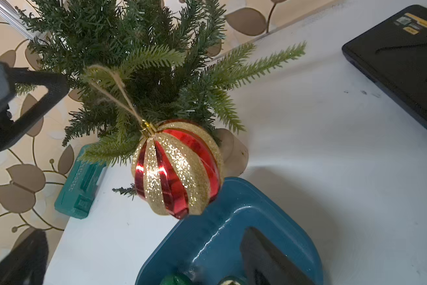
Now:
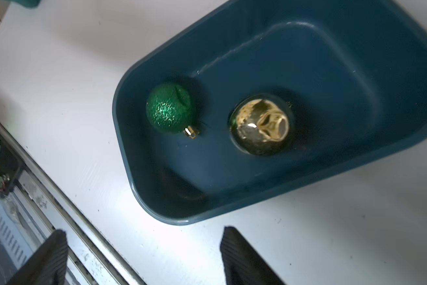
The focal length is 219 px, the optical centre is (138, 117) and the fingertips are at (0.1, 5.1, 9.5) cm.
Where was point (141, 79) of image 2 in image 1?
[152, 273]
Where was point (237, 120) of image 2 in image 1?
out of view
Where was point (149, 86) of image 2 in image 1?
[159, 279]
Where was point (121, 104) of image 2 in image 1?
out of view
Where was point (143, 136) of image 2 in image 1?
out of view
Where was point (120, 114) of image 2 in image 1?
out of view
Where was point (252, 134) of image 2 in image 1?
out of view
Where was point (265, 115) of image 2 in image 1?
out of view
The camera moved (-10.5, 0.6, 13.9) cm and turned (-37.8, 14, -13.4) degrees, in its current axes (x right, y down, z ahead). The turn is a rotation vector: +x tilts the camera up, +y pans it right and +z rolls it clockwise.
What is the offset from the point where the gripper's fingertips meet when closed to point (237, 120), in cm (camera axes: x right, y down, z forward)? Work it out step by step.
In image 1: out of view, so can't triangulate
Depth: about 20.9 cm
Right of the camera = (x - centre x) * depth / focal length = (237 - 138) * 20.9 / 219 = 9.4 cm
Down from the camera = (y - centre y) * depth / focal length = (120 - 117) * 20.9 / 219 = 0.3 cm
Offset = (right, down, depth) - fingertips = (9.4, 0.3, 20.9) - (0.1, 5.1, 9.5) = (9.3, -4.8, 11.4) cm
Would the fingertips close on that exact spot? no
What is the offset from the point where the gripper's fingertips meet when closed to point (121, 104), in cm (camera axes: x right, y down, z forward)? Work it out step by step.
In image 1: out of view, so can't triangulate
Depth: about 27.9 cm
Right of the camera = (x - centre x) * depth / focal length = (121 - 138) * 27.9 / 219 = -2.2 cm
Down from the camera = (y - centre y) * depth / focal length = (104 - 117) * 27.9 / 219 = -1.7 cm
Offset = (right, down, depth) - fingertips = (-2.2, -1.7, 27.9) - (0.1, 5.1, 9.5) = (-2.3, -6.8, 18.4) cm
Would the fingertips close on that exact spot? no
